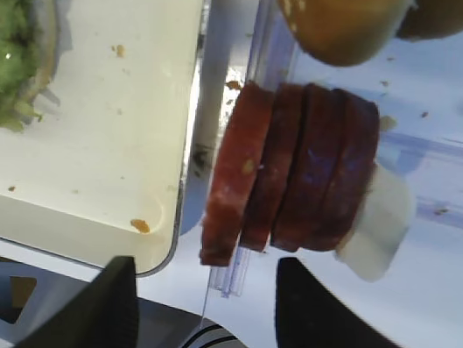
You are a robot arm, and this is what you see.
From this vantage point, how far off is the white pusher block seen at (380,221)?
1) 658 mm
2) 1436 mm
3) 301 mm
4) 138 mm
4
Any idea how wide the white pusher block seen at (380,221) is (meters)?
0.016 m
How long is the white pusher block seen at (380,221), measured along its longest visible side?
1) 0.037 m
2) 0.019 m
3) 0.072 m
1
